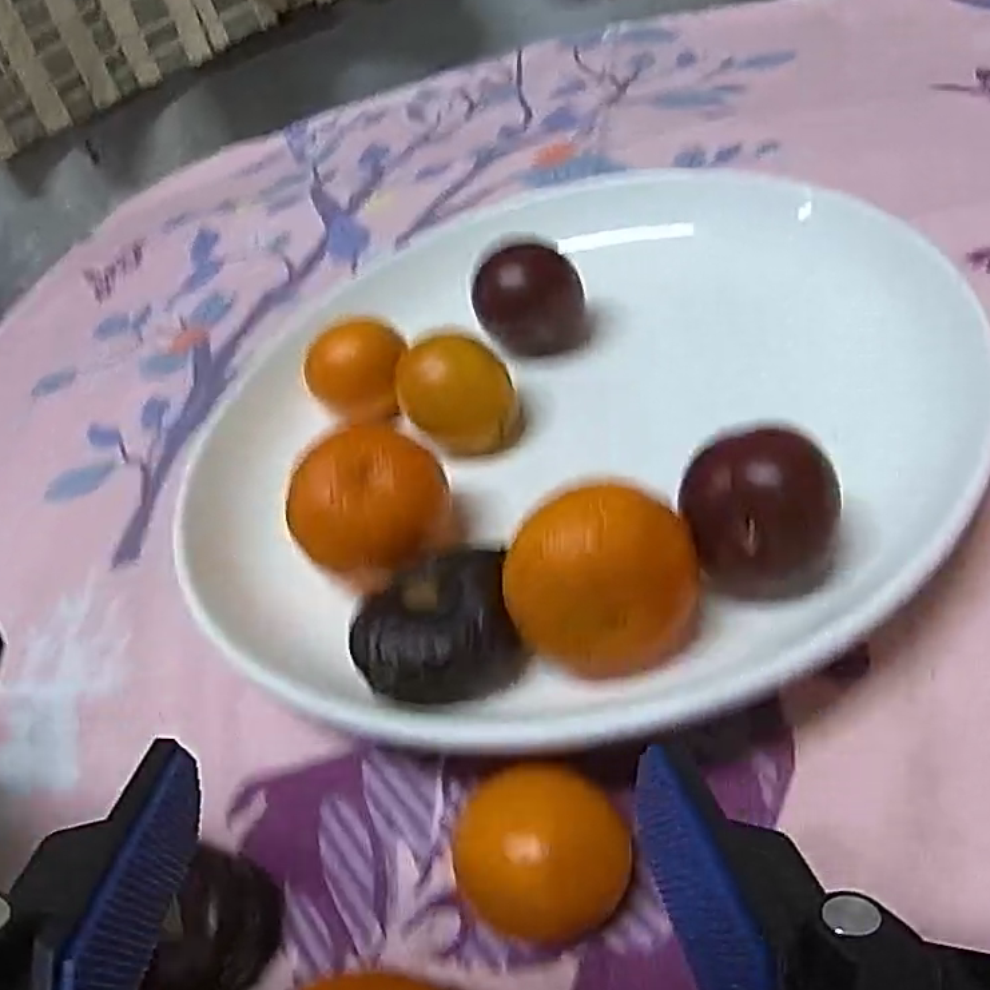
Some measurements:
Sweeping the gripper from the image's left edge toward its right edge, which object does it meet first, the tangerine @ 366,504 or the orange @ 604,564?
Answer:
the tangerine
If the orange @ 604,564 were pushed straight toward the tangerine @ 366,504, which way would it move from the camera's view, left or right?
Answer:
left
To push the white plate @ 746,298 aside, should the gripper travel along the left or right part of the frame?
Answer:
right
